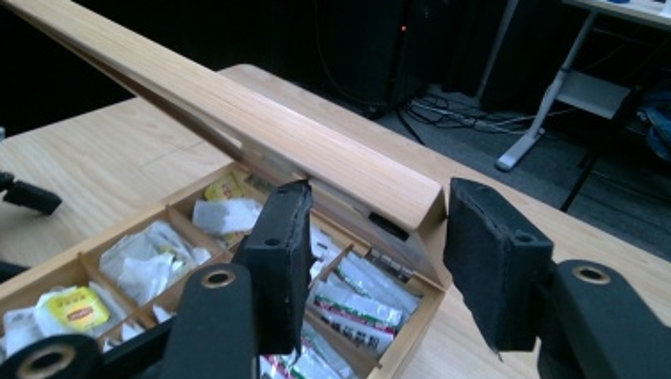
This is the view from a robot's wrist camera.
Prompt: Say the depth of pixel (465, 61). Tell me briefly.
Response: From where the picture was taken, pixel (465, 61) is about 2206 millimetres away.

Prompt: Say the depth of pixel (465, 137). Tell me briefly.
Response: From where the picture was taken, pixel (465, 137) is about 1962 millimetres away.

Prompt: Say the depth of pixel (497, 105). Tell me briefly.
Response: From where the picture was taken, pixel (497, 105) is about 2195 millimetres away.

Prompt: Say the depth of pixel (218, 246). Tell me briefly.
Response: From where the picture was taken, pixel (218, 246) is about 296 millimetres away.

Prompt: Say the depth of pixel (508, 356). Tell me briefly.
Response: From where the picture was taken, pixel (508, 356) is about 333 millimetres away.

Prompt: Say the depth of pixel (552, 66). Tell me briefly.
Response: From where the picture was taken, pixel (552, 66) is about 1986 millimetres away.

